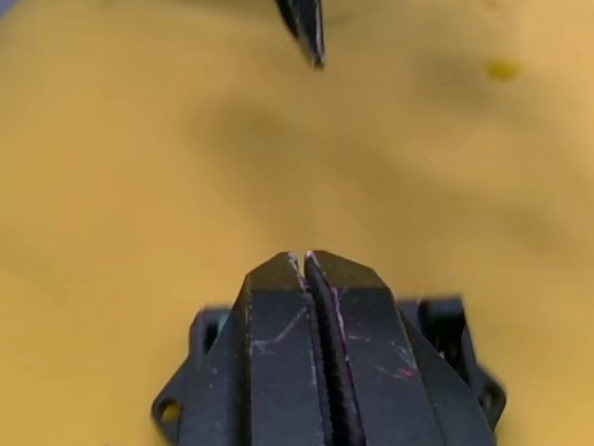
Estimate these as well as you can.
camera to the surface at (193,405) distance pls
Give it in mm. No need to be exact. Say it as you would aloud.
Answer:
Sixty-five millimetres
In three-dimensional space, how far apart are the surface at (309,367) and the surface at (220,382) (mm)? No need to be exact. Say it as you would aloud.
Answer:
Ten millimetres
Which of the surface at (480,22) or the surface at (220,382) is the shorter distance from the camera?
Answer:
The surface at (220,382)
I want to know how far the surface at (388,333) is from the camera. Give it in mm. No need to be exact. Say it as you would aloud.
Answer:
Seventy-one millimetres
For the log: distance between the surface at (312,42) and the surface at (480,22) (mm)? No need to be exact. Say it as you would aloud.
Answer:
One hundred eleven millimetres
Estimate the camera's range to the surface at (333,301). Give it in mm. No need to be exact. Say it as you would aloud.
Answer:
Seventy-six millimetres
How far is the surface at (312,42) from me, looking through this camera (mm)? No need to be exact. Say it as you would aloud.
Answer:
One hundred forty-three millimetres
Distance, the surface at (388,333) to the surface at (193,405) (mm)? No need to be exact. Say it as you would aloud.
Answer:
Twenty-four millimetres
